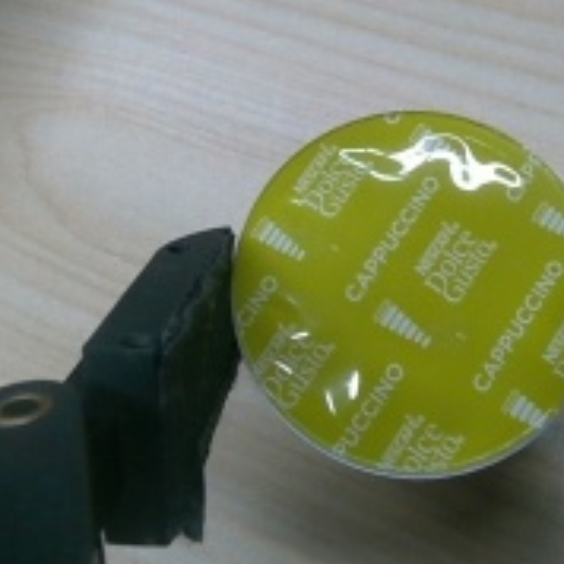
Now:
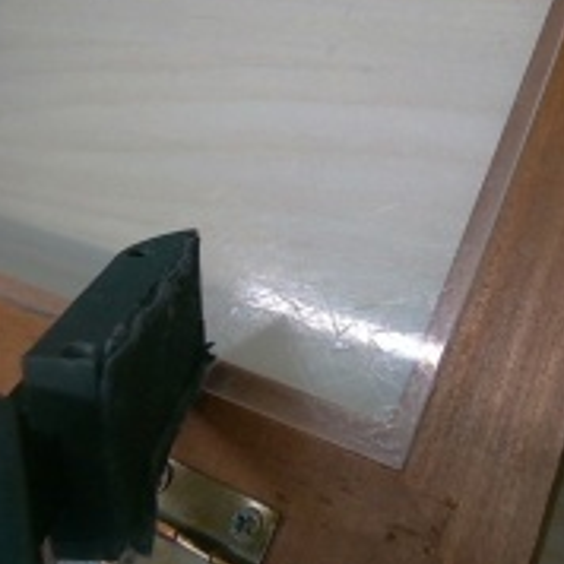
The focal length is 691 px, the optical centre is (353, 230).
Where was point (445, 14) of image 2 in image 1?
out of view
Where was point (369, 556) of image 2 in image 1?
out of view
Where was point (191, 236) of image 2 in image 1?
on the gripper
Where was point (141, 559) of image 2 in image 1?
on the gripper
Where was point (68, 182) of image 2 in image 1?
out of view
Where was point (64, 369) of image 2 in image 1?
on the gripper
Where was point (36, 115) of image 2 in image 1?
out of view
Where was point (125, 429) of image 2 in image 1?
on the gripper
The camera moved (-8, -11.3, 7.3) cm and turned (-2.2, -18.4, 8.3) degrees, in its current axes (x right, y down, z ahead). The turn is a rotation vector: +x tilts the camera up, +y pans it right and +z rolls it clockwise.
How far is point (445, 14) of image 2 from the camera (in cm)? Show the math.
Match in image 1: out of view, so can't triangulate
Depth by eye ≈ 16.5 cm
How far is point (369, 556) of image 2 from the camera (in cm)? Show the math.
Match in image 1: out of view, so can't triangulate
Depth by eye ≈ 8.2 cm
